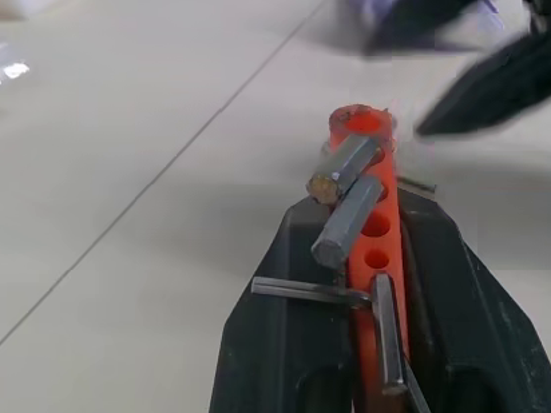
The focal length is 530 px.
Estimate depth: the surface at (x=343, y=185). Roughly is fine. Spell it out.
Seven centimetres.

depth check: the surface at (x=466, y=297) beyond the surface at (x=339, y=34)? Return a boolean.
False

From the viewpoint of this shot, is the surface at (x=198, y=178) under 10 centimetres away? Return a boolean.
False

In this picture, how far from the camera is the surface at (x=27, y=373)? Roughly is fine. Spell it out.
Twenty centimetres.

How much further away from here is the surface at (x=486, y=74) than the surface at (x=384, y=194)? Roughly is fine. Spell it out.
Nine centimetres.

